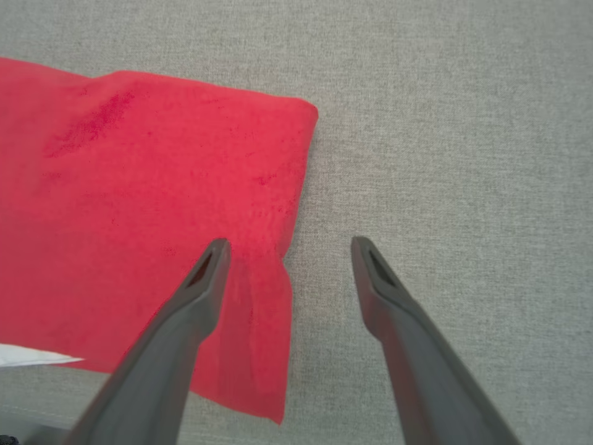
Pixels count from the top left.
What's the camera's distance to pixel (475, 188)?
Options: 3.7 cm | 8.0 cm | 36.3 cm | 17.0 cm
17.0 cm
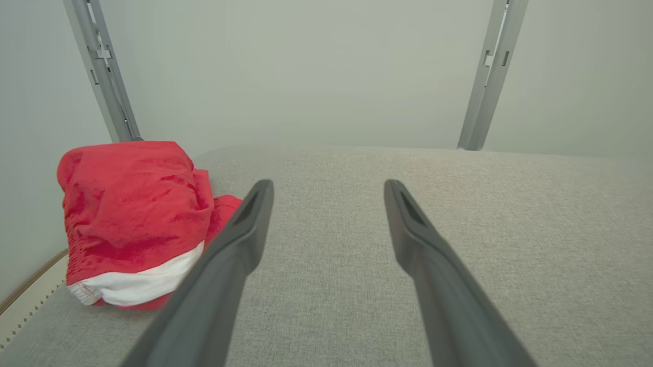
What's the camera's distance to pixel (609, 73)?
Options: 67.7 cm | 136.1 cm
67.7 cm
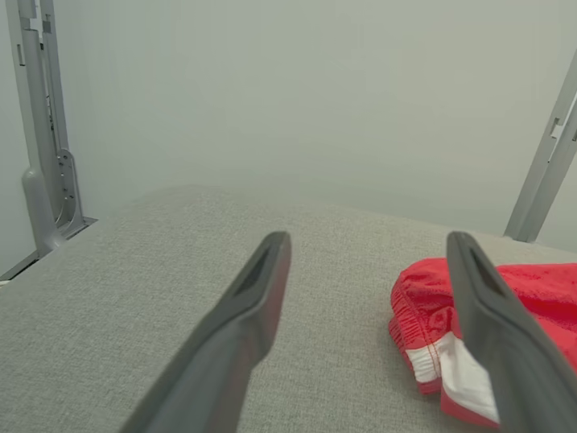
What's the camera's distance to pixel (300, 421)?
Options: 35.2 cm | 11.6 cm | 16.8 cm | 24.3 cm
24.3 cm
